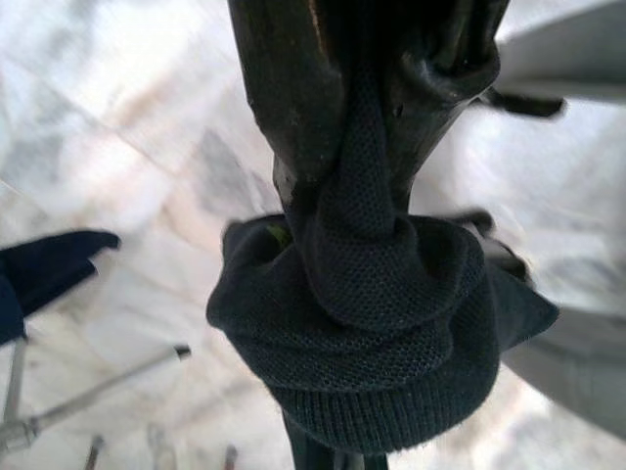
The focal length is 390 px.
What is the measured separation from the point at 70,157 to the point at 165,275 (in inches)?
13.42

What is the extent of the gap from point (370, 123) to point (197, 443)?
123.7cm

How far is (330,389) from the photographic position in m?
0.066

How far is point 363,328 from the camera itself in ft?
0.203

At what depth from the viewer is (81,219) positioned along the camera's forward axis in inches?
36.24

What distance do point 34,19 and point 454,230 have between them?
1.046 metres

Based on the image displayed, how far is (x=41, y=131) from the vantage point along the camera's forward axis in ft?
2.858

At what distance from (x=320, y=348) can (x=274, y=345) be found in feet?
0.035

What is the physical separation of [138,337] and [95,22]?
720 mm

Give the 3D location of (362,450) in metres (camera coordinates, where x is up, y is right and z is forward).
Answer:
(-0.036, 0.008, 0.066)

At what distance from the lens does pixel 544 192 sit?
2.607 feet

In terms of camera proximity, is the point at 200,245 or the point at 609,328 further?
the point at 200,245

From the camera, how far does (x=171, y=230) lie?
0.906m

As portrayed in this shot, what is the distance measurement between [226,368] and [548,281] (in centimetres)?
79.7

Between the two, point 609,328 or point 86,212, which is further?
point 86,212

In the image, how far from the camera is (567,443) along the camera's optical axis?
1022 mm

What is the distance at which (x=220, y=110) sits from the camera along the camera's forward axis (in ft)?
2.677

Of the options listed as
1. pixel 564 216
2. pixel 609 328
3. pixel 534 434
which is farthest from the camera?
pixel 534 434

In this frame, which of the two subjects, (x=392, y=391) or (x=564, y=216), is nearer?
(x=392, y=391)

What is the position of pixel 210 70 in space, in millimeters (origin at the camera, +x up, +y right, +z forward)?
(347, -212, 794)

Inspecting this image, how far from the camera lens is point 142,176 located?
34.41 inches

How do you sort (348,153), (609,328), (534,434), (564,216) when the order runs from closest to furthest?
1. (348,153)
2. (609,328)
3. (564,216)
4. (534,434)

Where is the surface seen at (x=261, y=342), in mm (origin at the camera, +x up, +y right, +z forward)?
(-19, -10, 74)
